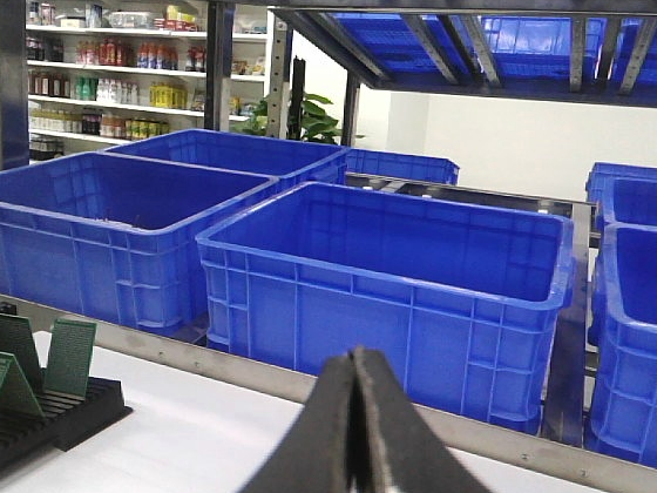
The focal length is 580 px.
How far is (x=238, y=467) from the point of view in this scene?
57.0 centimetres

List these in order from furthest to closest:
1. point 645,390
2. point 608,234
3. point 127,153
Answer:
point 127,153 → point 608,234 → point 645,390

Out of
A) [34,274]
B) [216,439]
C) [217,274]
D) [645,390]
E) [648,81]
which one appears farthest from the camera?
[648,81]

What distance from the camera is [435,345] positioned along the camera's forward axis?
61.9cm

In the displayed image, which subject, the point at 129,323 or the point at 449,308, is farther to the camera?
the point at 129,323

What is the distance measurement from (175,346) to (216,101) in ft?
3.217

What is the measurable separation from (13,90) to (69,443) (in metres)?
0.705

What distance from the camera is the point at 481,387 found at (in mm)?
613

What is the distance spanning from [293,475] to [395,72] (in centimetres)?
254.2

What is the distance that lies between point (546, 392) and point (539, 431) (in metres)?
0.076

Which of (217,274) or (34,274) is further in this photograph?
(34,274)

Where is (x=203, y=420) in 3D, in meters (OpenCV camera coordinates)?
(-0.138, 0.192, 0.648)

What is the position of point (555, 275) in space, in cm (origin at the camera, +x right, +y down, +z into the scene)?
(24.7, 3.1, 62.7)

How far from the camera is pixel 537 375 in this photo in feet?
1.958

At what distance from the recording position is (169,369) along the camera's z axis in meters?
0.763

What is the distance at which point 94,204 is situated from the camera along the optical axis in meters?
1.153

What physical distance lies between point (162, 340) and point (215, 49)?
103.2 cm

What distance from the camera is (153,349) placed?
78.2 cm

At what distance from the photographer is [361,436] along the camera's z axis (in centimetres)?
9.3

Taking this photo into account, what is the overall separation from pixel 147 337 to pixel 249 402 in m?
0.184

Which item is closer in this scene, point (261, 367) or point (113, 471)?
point (113, 471)

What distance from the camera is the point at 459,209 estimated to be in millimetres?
870

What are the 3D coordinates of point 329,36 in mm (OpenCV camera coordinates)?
(2, -737, 2031)
